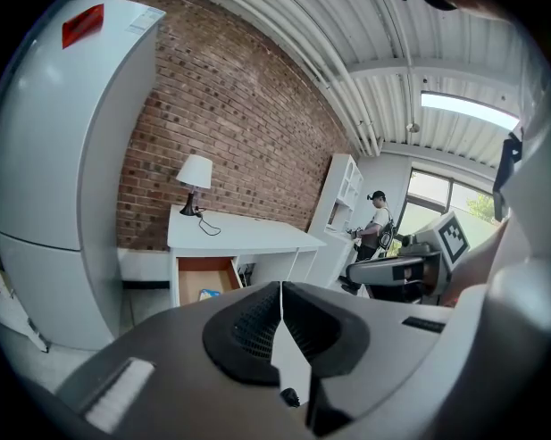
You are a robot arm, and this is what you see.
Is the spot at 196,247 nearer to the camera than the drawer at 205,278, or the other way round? The spot at 196,247 is nearer.
